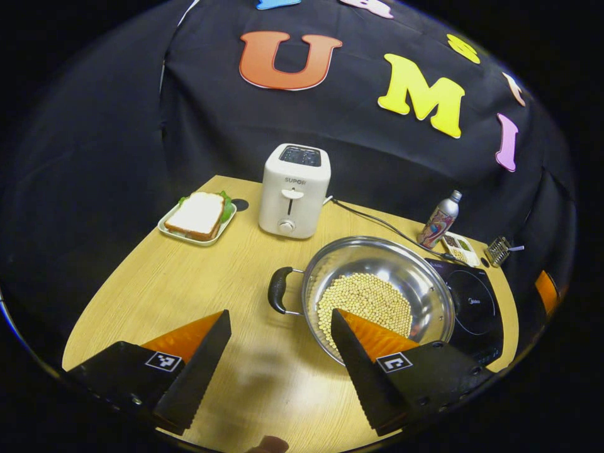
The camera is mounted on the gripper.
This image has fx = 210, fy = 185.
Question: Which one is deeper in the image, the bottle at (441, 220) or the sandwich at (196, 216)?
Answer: bottle

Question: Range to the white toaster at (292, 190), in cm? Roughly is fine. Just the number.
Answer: 35

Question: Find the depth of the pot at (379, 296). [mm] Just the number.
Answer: 327

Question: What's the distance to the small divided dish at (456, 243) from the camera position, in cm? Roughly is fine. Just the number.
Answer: 51

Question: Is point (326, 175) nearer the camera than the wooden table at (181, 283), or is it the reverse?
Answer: wooden table at (181, 283)

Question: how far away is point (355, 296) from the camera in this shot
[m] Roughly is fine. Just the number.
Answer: 0.32

